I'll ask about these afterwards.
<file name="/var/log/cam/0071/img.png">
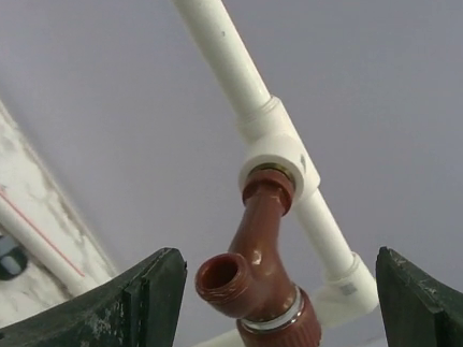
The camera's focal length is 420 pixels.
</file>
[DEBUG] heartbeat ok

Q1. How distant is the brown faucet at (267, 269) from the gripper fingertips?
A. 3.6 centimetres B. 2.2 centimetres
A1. B.

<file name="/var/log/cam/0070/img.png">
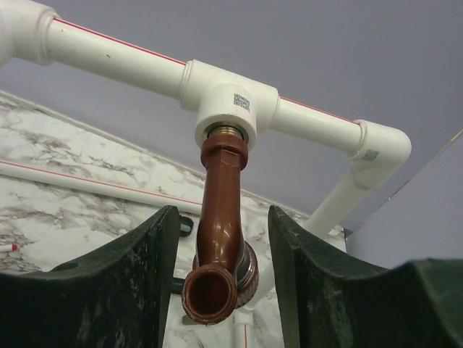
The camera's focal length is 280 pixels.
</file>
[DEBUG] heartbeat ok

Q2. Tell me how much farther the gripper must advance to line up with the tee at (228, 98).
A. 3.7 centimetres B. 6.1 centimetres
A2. B.

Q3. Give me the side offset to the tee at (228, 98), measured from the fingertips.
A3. 0.3 centimetres to the right

